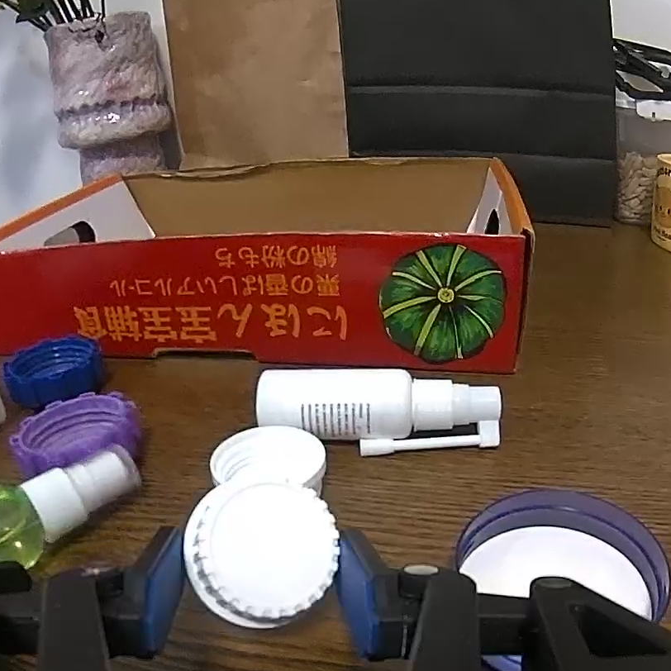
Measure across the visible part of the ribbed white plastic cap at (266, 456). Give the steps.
True size ≈ 4.3 cm
Edges: (213, 452), (326, 461)
Size in the image = √((326 − 213)² + (461 − 452)²) = 113 px
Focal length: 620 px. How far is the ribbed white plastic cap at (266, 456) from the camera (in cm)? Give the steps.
Distance from the camera = focal length × true size ÷ size in the image = 620 × 4.3 ÷ 113 = 23.6 cm
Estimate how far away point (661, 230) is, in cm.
43.6
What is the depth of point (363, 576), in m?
0.112
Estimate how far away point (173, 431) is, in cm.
27.4
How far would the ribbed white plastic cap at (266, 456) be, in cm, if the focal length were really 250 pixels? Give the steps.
Distance from the camera = focal length × true size ÷ size in the image = 250 × 4.3 ÷ 113 = 9.5 cm
